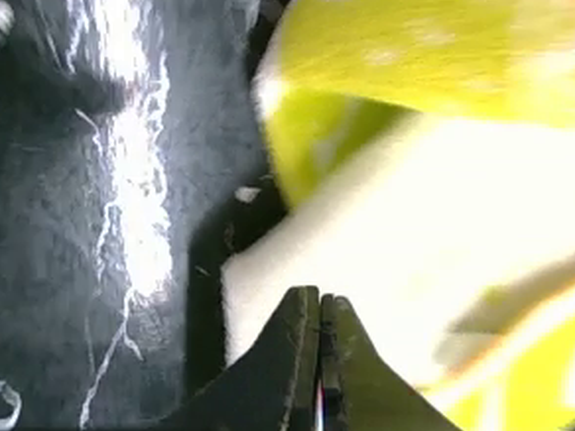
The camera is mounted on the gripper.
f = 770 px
(1) please estimate depth for point (516,349)
A. 30 cm
B. 14 cm
Solution: A.
(2) What's the depth to point (424,150)?
A. 35 cm
B. 11 cm
C. 16 cm
D. 24 cm
Solution: D.
(3) If you stretched a string from point (148,270) straight to point (329,26), how long would it be?
A. 26 cm
B. 10 cm
C. 16 cm
Solution: B.
(4) camera to point (150,284) distance pls
A. 76 cm
B. 44 cm
C. 15 cm
D. 25 cm
Solution: D.
(5) distance camera point (243,40)
A. 129 cm
B. 24 cm
C. 73 cm
D. 42 cm
Solution: B.
(6) Is the distance from the camera to point (329,26) smaller than the distance from the camera to point (148,270)?
A. Yes
B. No
Solution: A.
